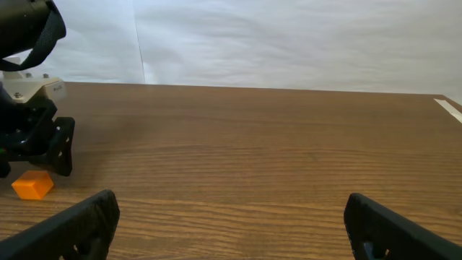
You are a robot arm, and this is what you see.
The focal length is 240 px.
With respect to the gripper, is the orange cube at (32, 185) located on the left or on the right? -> I'm going with left.
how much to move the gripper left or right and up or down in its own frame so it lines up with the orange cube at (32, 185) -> The gripper should go 25.0 centimeters left and 12.4 centimeters down.
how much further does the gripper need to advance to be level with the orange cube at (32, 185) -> The orange cube at (32, 185) is 15.0 centimeters ahead.
